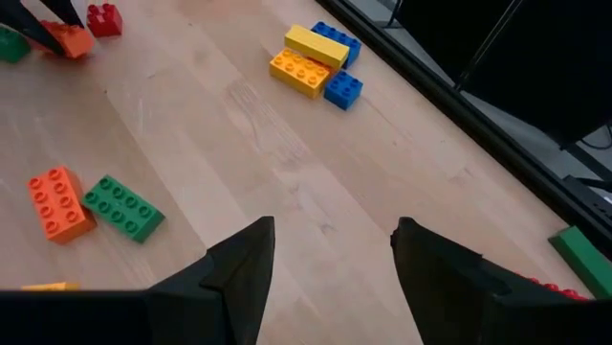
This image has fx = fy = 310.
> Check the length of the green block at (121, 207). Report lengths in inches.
My estimate is 2.6 inches.
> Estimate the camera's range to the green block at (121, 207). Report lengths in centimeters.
It's 27.3 centimeters away.
